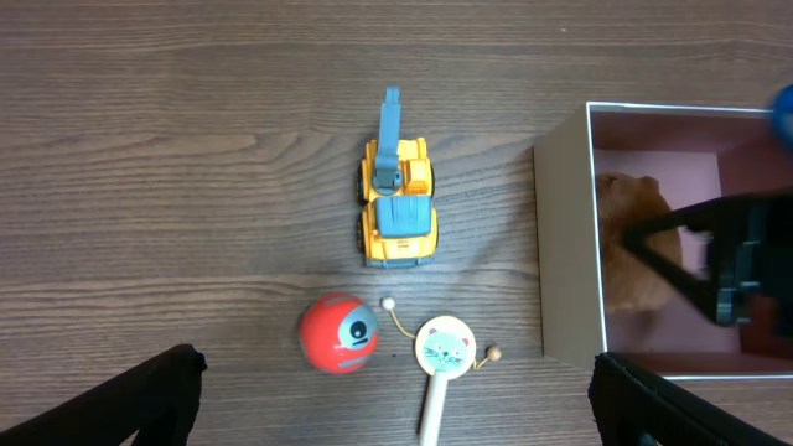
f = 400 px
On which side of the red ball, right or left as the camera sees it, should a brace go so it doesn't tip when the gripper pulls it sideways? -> right
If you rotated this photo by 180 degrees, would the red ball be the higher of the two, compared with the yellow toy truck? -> yes
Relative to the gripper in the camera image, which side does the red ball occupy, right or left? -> left
